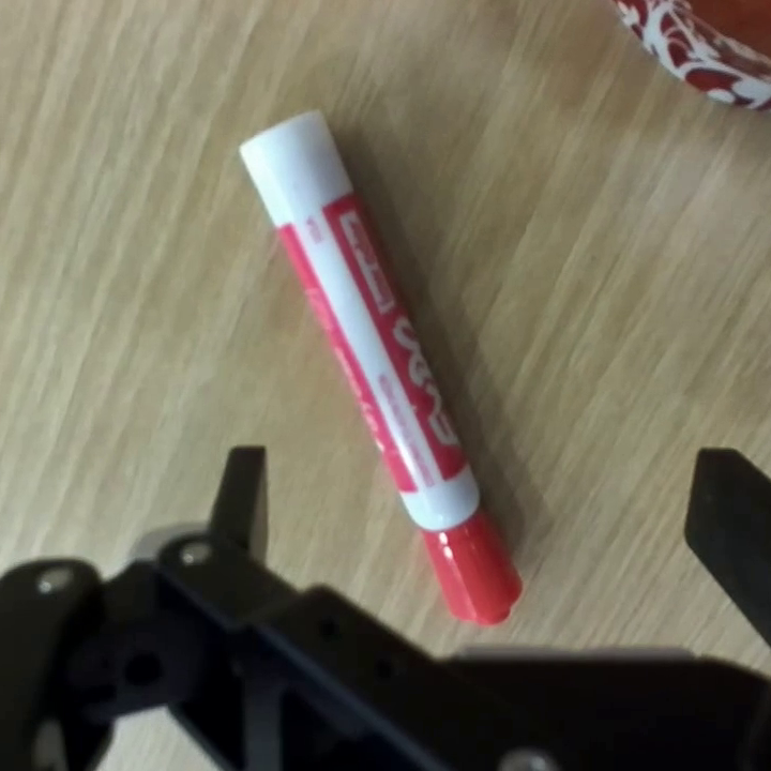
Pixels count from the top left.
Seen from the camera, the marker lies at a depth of 0.157 m.
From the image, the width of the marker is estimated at 0.017 m.
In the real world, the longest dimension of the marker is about 0.119 m.
